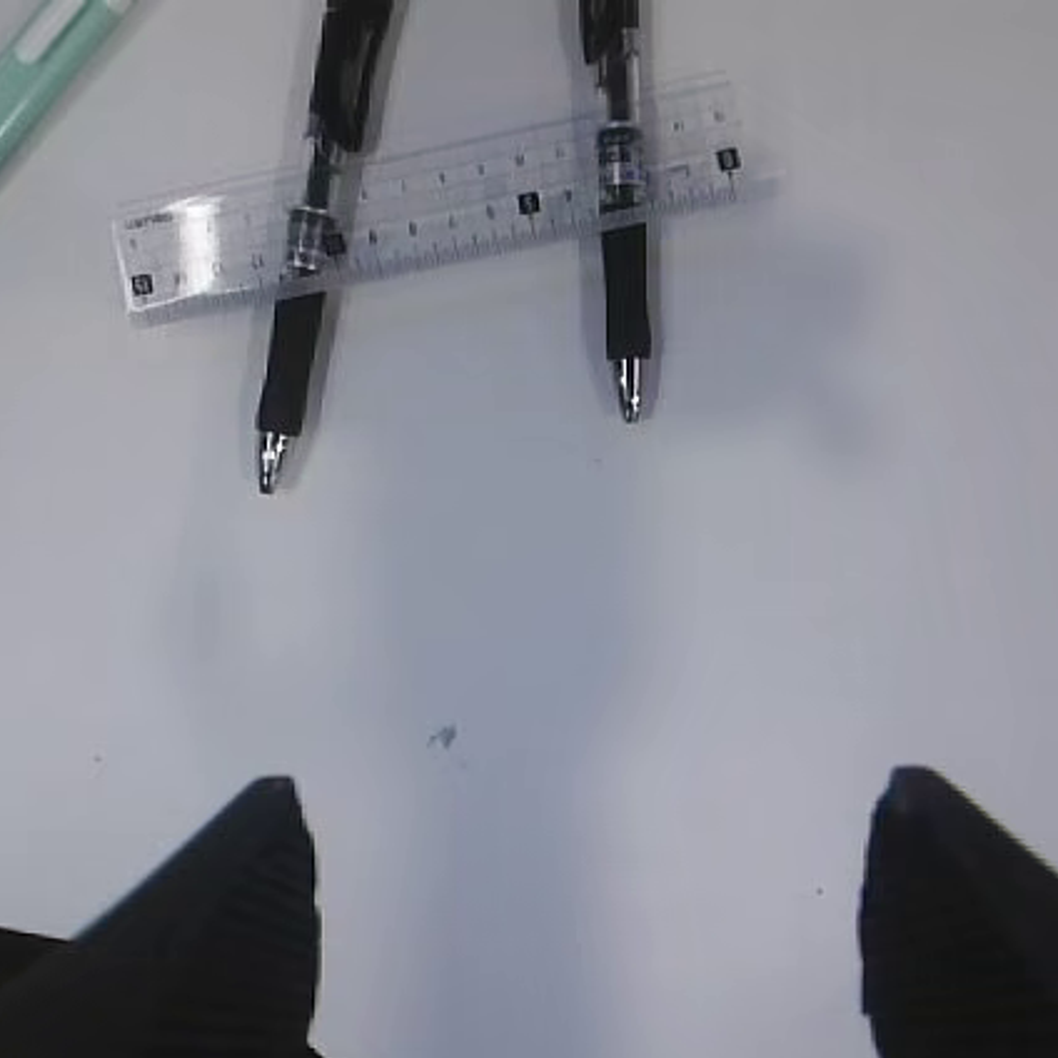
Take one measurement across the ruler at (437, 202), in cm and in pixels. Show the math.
True span ≈ 15.9 cm
Opposite edges: (121, 271), (740, 136)
Apparent span = √((740 − 121)² + (271 − 136)²) = 634 px
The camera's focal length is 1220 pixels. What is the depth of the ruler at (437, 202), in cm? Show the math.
Depth = focal length × true span / apparent span = 1220 × 15.9 / 634 = 30.6 cm
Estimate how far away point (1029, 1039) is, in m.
0.082
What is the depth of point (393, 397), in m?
0.319
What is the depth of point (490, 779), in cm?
32.3
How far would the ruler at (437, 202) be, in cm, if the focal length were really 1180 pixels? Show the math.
Depth = focal length × true span / apparent span = 1180 × 15.9 / 634 = 29.6 cm
